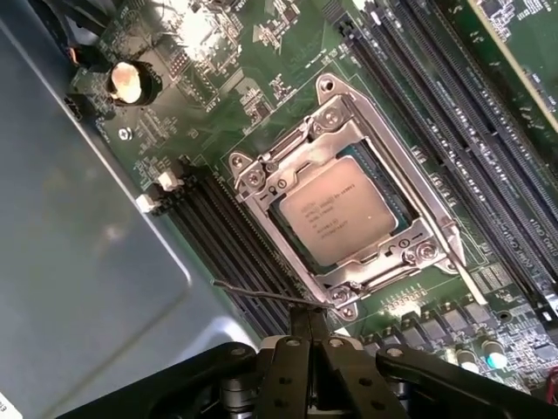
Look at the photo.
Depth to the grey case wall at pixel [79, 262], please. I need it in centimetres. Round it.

15

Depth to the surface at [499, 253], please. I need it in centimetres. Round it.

14

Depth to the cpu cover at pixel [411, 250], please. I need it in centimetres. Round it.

15

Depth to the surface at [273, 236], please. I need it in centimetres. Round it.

17

